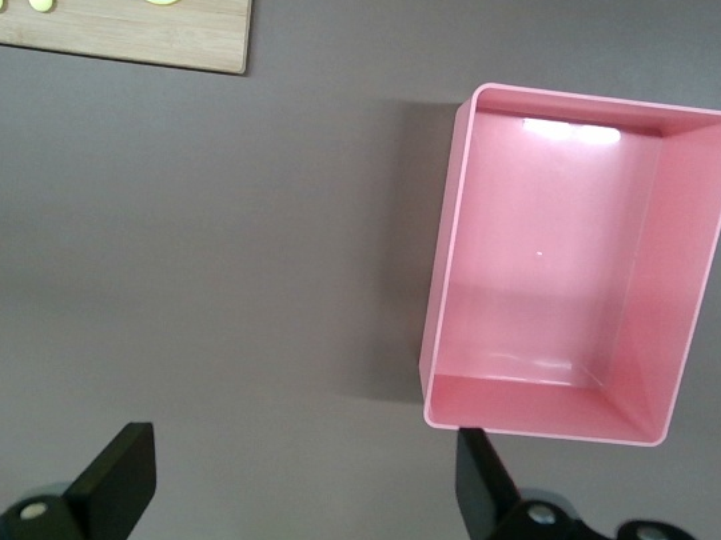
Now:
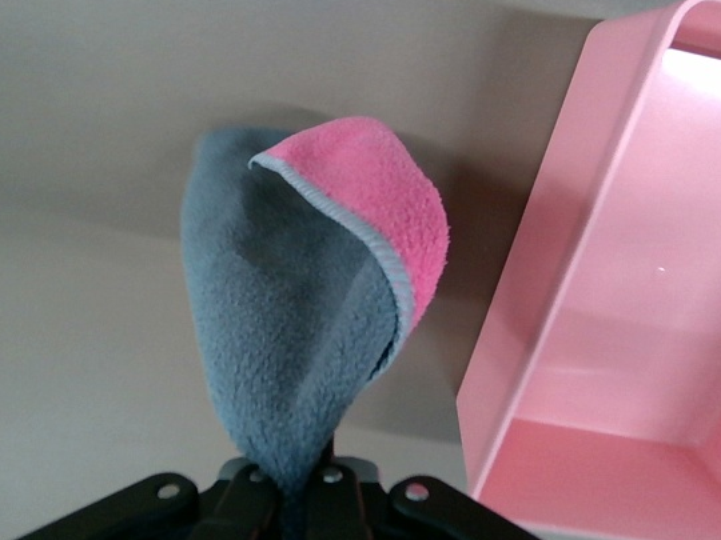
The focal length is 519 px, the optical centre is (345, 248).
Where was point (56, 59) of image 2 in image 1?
[145, 161]
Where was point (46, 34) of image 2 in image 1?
[139, 148]
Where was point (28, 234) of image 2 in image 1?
[123, 273]
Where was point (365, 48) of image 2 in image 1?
[325, 136]
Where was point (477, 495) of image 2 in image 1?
[429, 408]
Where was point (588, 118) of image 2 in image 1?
[455, 158]
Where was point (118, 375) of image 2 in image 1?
[180, 372]
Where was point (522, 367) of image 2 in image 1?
[440, 309]
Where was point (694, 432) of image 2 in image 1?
[597, 376]
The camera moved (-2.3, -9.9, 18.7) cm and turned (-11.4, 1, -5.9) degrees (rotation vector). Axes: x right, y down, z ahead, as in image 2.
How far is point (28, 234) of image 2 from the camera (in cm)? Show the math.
Match in image 1: (123, 273)
Lens distortion: small
Without the rotation = (123, 273) rotated by (11.4, -1, 5.9) degrees = (113, 145)
Parallax in y = 145 - 234 = -89 px
Pixels from centre = 145 - 248 = -103 px
Depth = (focal length * move down - pixels from centre * move ahead) / parallax = (519 * (-9.9) - (-103) * 18.7) / (-89) = (-5138.1 - (-1926.1)) / (-89) = -3212 / (-89) = 36.1 cm
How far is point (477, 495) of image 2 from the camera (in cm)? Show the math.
Match in image 1: (429, 408)
Lens distortion: small
Without the rotation = (429, 408) rotated by (11.4, -1, 5.9) degrees = (406, 307)
Parallax in y = 307 - 495 = -188 px
Pixels from centre = 307 - 248 = 59 px
Depth = (focal length * move down - pixels from centre * move ahead) / parallax = (519 * (-9.9) - 59 * 18.7) / (-188) = (-5138.1 - 1103.3) / (-188) = -6241.4 / (-188) = 33.2 cm
